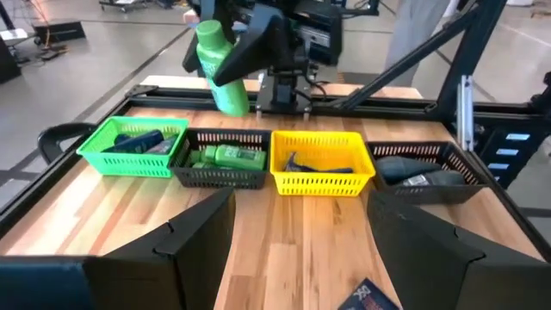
Increasing the gripper's distance from the yellow bin @ (x=323, y=164) requires a lateral move to the left.
The sideways direction that takes the gripper toward the green bin @ (x=133, y=147) is left.
